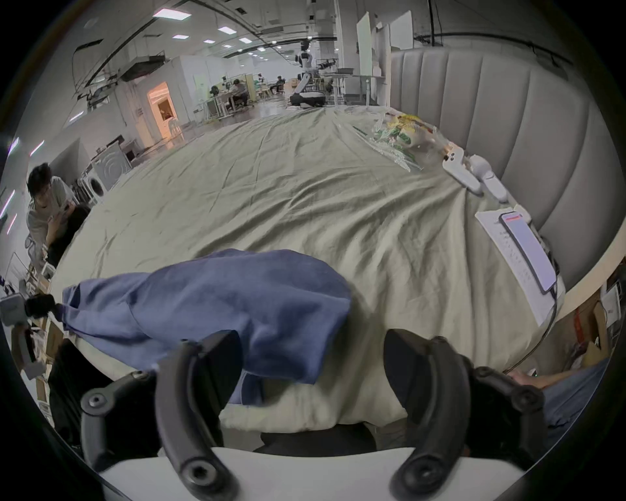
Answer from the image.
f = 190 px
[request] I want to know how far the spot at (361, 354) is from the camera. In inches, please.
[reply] 5.7in
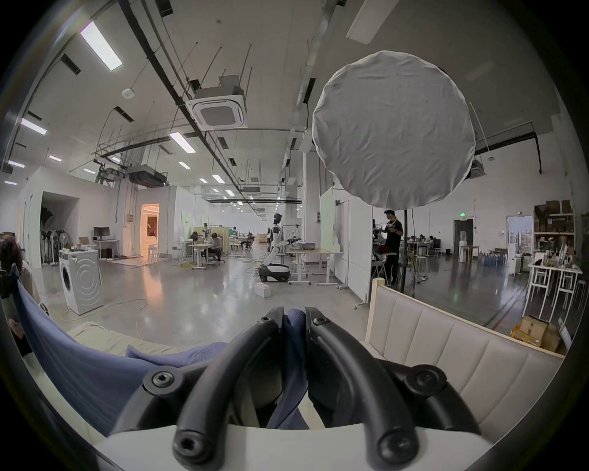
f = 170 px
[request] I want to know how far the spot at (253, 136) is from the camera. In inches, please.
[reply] 252.0in
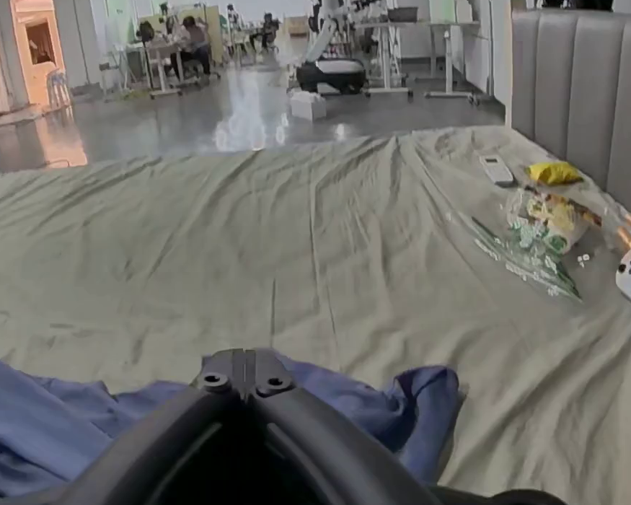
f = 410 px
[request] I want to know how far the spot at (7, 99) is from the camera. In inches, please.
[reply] 238.0in
